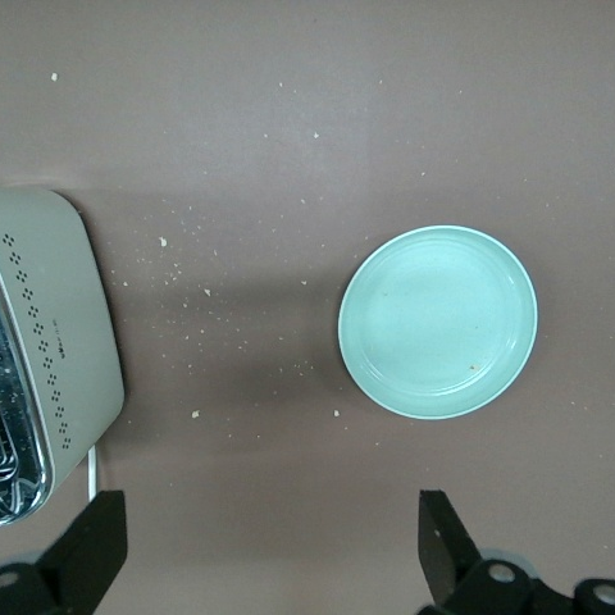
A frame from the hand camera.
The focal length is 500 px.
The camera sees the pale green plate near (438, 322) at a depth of 51cm.
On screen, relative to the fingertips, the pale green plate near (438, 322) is higher.
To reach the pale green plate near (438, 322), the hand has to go right.
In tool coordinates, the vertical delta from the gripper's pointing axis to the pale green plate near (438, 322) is 2cm up.
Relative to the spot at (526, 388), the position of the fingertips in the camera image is lower.
